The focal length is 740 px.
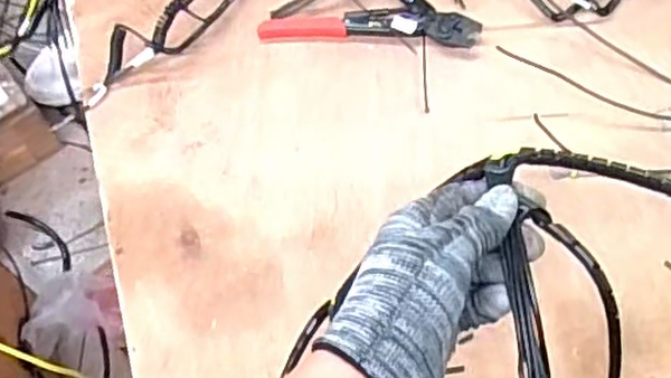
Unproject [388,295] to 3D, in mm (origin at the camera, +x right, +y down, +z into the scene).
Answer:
(24, 47, 324)

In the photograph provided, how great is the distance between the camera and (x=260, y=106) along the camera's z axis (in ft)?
2.157

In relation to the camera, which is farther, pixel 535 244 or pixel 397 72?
pixel 397 72

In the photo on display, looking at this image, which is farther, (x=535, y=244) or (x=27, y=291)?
(x=27, y=291)

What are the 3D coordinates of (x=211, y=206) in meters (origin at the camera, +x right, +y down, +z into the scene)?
(-0.099, 0.014, 0.606)

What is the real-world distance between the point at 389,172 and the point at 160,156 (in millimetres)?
194

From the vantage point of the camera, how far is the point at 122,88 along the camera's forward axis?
0.679 m

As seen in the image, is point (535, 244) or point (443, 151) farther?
point (443, 151)

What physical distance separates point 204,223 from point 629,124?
35.9 centimetres

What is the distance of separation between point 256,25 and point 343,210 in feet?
0.725

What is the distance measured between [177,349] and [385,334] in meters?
0.269

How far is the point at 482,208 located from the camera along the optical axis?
0.367m

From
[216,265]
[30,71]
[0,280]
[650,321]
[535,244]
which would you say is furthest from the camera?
[30,71]

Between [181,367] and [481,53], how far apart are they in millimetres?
364

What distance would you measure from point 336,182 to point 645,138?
0.258m

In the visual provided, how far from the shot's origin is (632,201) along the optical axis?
1.862 ft

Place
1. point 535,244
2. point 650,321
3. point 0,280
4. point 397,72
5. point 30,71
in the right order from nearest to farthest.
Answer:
1. point 535,244
2. point 650,321
3. point 397,72
4. point 0,280
5. point 30,71

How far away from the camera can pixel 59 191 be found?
1001mm

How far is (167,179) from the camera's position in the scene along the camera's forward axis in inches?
24.37

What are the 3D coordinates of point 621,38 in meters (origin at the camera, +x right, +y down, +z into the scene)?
(0.260, -0.137, 0.654)

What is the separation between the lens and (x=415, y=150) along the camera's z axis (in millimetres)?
613

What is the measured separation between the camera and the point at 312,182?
60.9 cm

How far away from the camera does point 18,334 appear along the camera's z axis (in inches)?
30.28
